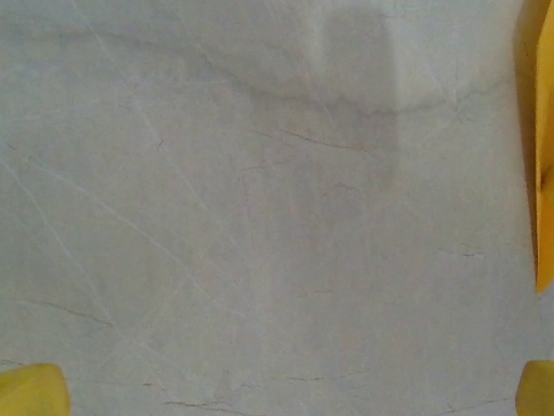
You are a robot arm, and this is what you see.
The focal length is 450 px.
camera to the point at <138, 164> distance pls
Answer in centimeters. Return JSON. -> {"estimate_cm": 13.2}
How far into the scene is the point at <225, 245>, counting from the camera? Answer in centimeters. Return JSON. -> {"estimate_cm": 14.9}
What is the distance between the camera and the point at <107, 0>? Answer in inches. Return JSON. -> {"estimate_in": 4.9}
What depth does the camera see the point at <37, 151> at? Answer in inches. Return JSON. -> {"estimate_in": 4.6}
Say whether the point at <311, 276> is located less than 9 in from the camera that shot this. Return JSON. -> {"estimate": true}
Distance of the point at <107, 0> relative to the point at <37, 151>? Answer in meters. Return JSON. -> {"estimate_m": 0.046}
